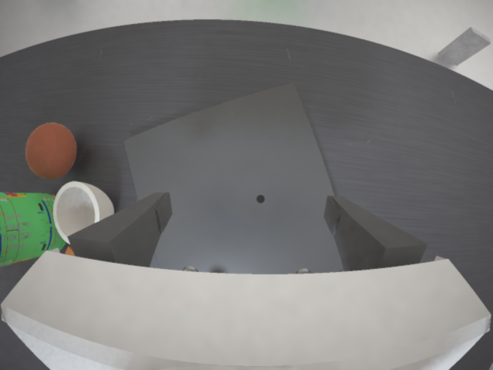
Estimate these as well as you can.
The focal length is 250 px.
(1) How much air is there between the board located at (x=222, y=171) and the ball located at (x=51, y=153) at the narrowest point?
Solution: Roughly 2 inches
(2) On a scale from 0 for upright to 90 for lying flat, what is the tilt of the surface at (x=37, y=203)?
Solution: Roughly 0°
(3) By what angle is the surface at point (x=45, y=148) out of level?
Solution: Roughly 35°
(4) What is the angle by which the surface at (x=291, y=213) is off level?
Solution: Roughly 0°
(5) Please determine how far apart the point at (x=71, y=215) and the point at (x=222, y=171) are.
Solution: Roughly 6 inches
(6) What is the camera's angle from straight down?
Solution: Roughly 3°
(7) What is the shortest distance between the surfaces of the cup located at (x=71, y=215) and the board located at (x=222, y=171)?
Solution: Roughly 1 inch
